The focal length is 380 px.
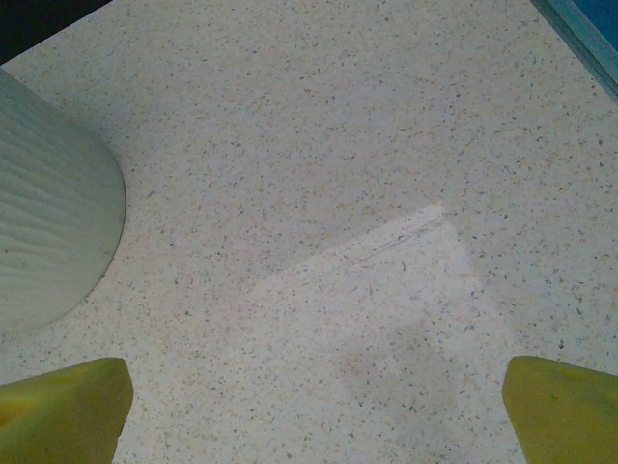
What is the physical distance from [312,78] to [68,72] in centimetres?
31.3

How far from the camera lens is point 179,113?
1.295 feet

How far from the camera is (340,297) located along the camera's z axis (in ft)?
0.999

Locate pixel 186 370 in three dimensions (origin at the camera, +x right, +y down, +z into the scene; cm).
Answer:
(-10.5, 11.4, 32.0)

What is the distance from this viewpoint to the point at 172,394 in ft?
1.041

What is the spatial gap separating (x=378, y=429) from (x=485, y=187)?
20.2 centimetres

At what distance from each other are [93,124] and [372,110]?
311 mm

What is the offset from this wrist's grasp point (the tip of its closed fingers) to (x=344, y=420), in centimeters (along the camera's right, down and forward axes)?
(2.4, 10.3, 18.7)

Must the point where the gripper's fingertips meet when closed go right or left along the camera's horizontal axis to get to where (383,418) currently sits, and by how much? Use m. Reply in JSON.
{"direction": "right", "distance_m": 0.052}

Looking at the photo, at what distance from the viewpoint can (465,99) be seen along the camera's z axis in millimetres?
322

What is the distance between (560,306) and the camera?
0.265 m

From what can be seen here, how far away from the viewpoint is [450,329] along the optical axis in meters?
0.279

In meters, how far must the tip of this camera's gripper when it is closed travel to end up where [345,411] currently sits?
0.213

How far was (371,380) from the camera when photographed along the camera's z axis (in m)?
0.283

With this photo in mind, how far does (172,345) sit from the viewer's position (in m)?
0.329

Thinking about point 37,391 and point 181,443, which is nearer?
point 37,391

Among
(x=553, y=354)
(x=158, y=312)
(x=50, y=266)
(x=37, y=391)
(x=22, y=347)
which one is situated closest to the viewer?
(x=37, y=391)

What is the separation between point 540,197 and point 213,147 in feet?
0.953

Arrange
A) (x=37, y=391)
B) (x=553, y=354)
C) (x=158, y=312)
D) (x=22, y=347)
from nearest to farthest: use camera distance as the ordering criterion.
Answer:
(x=37, y=391) → (x=553, y=354) → (x=158, y=312) → (x=22, y=347)

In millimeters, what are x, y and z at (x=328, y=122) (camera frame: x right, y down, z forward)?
(17, -105, 349)

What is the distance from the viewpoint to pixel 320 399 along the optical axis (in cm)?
28.8

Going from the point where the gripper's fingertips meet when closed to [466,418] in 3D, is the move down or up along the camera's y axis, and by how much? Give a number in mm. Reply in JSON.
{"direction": "down", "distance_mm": 92}

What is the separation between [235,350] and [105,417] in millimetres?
238

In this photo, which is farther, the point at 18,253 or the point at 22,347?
the point at 22,347

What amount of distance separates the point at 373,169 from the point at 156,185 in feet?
0.703

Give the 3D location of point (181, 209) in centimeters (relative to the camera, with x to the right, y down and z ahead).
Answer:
(-12.4, -2.6, 36.3)

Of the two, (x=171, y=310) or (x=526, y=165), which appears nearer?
(x=526, y=165)
